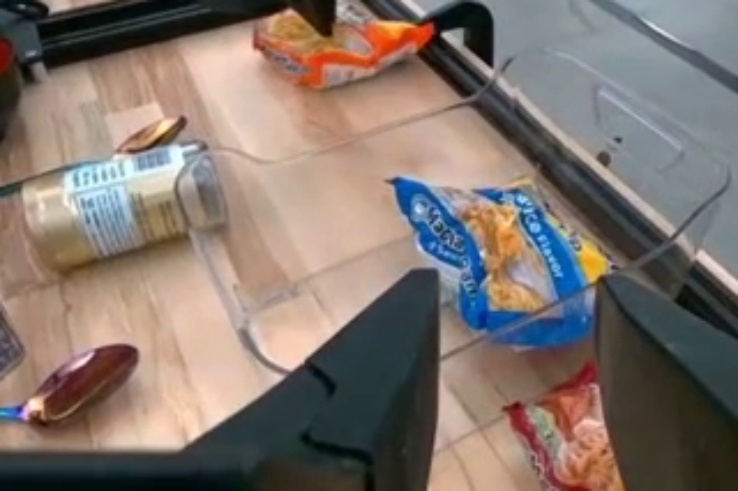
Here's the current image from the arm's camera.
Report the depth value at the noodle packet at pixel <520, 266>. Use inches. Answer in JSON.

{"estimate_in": 15.9}

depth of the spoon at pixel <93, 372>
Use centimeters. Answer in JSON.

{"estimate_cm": 38.7}

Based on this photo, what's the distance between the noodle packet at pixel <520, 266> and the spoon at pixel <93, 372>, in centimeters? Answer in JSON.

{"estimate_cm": 22.9}

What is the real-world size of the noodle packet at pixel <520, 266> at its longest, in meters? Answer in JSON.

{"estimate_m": 0.125}

